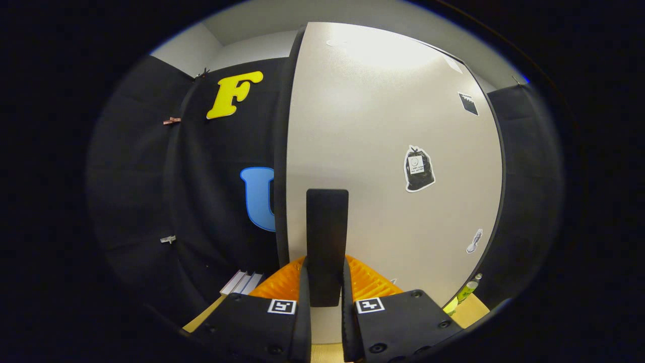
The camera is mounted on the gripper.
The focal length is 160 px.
Find the distance between the shoe cabinet door @ [383, 151] and the camera. Roughly is fine.
16 cm

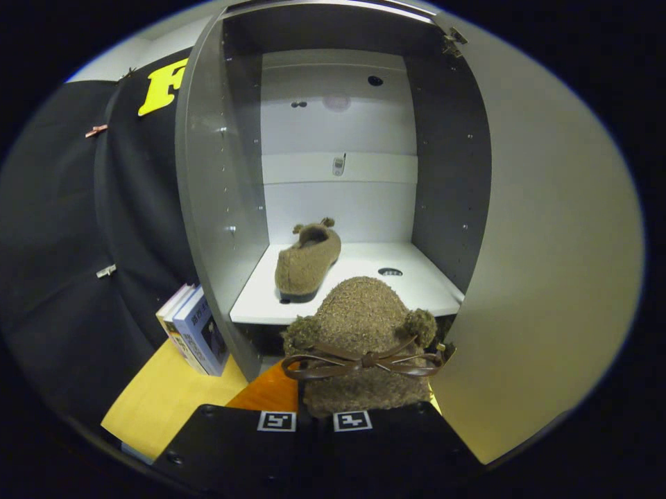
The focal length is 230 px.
Find the distance between the matching brown shoe @ [306, 262] and the camera. Roughly is fine.
28 cm

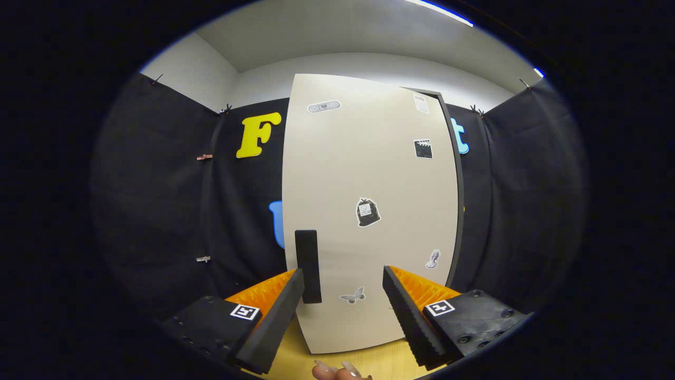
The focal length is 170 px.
Find the distance between point [454, 258] and the camera. Roughly is fine.
30 cm

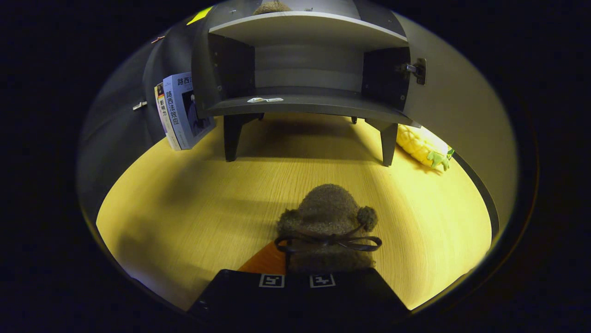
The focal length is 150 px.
Find the distance between the shoe cabinet @ [304, 69] and the camera. Roughly is fine.
36 cm

